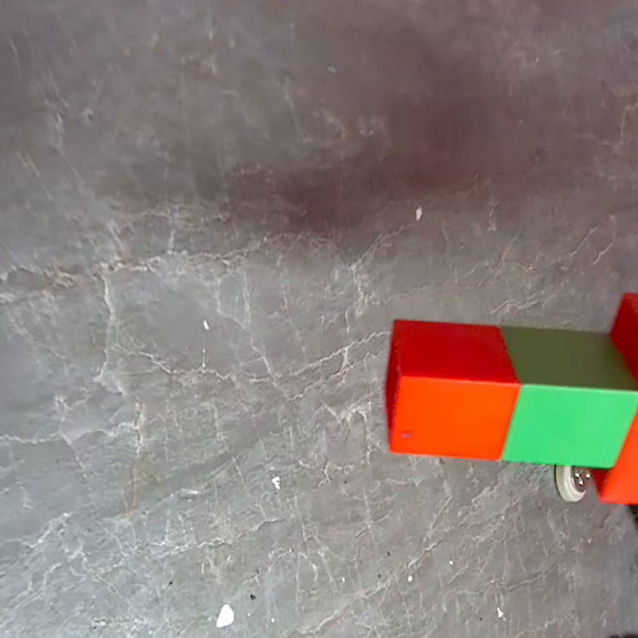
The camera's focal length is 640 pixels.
What's the brick @ (452, 383)'s width? In cm, please. Answer: roughly 4.2 cm
